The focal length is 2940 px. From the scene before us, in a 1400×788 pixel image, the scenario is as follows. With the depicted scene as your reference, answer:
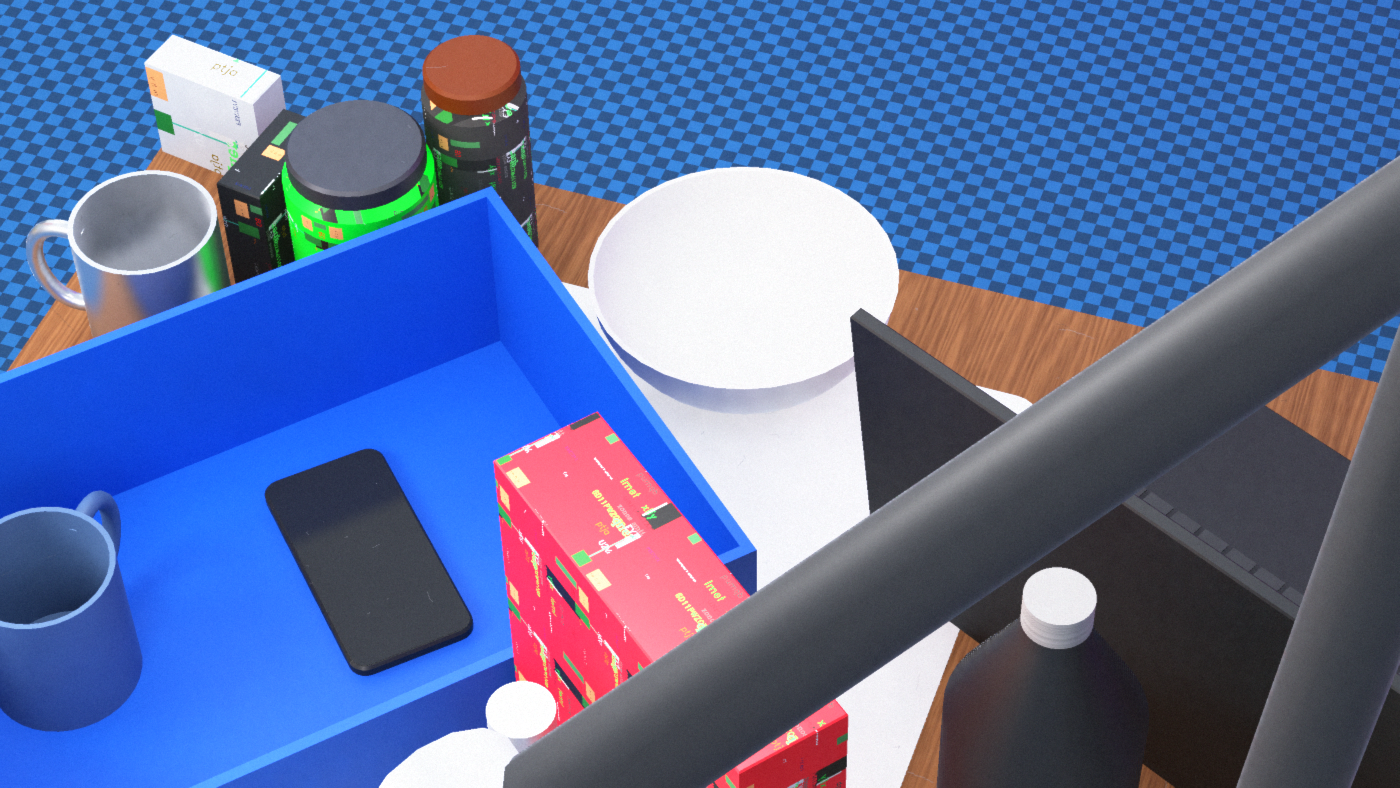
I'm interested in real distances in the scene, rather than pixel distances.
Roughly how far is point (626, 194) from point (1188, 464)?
3.682 feet

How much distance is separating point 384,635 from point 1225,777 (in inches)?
17.59

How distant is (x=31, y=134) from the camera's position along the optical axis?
2750 mm

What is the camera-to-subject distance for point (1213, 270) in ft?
8.554

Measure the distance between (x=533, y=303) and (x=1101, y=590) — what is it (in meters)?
0.383

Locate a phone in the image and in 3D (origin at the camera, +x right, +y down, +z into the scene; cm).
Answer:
(368, 562), at (-18.0, 9.2, 160.0)

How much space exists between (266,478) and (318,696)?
158 millimetres

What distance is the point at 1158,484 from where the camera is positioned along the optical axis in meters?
1.628

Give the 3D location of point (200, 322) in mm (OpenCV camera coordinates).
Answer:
(-270, -39, 1589)

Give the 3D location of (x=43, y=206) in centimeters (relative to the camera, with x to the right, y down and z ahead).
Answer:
(-60.0, -17.1, 268.5)

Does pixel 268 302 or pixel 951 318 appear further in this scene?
pixel 951 318

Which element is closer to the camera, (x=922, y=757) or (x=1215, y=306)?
(x=1215, y=306)

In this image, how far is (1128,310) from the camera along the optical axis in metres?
2.576

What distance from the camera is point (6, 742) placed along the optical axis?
153.3 cm

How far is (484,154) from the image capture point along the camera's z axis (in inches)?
65.86

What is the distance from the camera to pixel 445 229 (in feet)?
5.366

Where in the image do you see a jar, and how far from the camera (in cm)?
[480,124], 165.7 cm

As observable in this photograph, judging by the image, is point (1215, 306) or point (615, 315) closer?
point (1215, 306)

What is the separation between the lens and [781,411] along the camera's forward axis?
168.5 cm
